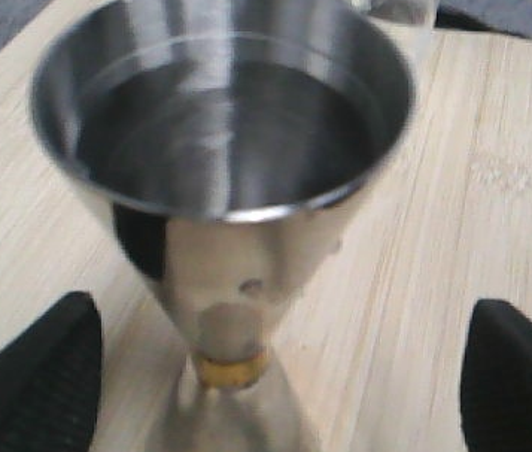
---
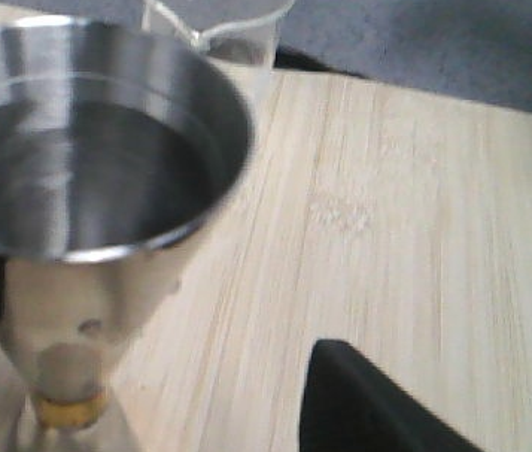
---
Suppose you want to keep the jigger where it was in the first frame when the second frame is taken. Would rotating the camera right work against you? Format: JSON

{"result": "yes"}

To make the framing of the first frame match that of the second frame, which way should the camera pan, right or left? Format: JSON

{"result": "right"}

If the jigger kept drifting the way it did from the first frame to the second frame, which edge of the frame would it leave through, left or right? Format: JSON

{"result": "left"}

